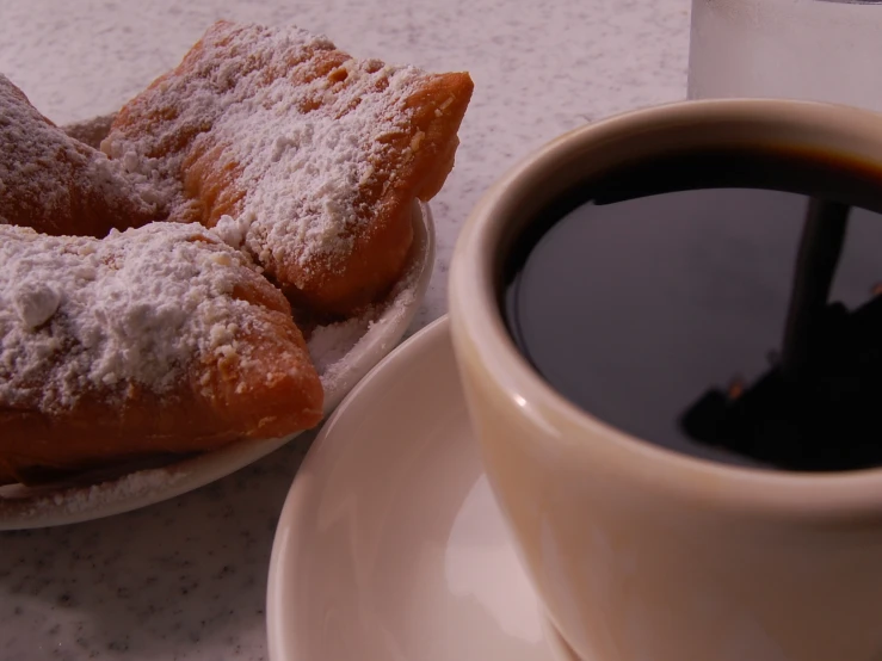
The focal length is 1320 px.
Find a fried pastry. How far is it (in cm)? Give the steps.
Pixel: (295, 154)
Opposite edges: (127, 104), (435, 193)
Size in pixels = √((435 - 127)² + (193 - 104)²) = 321 px
Physical size ≈ 8.0 cm
Distance = focal length × physical size / size in pixels = 1320 × 8.0 / 321 = 32.9 cm
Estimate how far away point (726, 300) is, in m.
0.230
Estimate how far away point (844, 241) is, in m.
0.235
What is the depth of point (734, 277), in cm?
23.4
